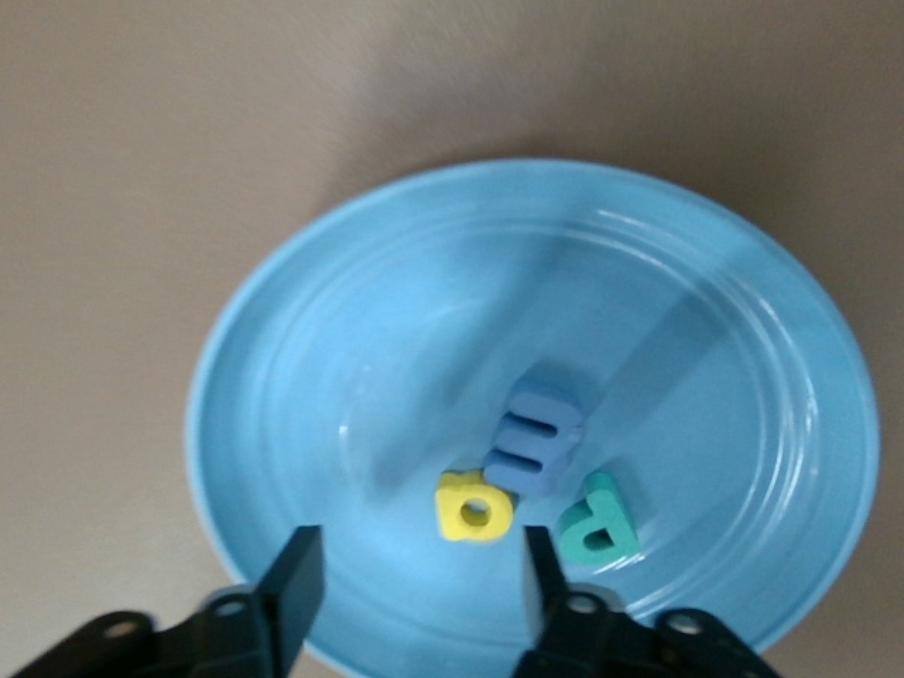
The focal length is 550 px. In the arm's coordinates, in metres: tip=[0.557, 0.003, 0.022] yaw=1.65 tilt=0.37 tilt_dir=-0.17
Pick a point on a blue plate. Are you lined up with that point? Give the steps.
Blue plate: pixel (365, 359)
Where the gripper would land: (430, 509)
Error right in the picture ≈ -0.020 m
Error up in the picture ≈ 0.050 m
Picture right, in the arm's axes = (cos(yaw), sin(yaw)) = (cos(1.65), sin(1.65)) = (-0.079, 0.997)
Picture up, in the arm's axes = (-sin(yaw), cos(yaw)) = (-0.997, -0.079)
Move = error right × picture right + error up × picture up = -0.020 × (-0.079, 0.997) + 0.050 × (-0.997, -0.079) = (-0.048, -0.024) m
New position = tip + move = (0.557, 0.003) + (-0.048, -0.024) = (0.509, -0.021) m
Distance to move = √((-0.048)² + (-0.024)²) = 0.054 m
Lined up (within 0.02 m)? 0.054 ≥ 0.02, so no
